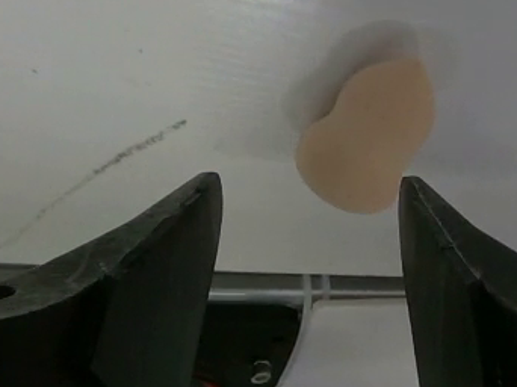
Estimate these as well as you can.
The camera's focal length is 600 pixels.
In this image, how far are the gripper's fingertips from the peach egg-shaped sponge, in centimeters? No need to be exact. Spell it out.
five centimetres

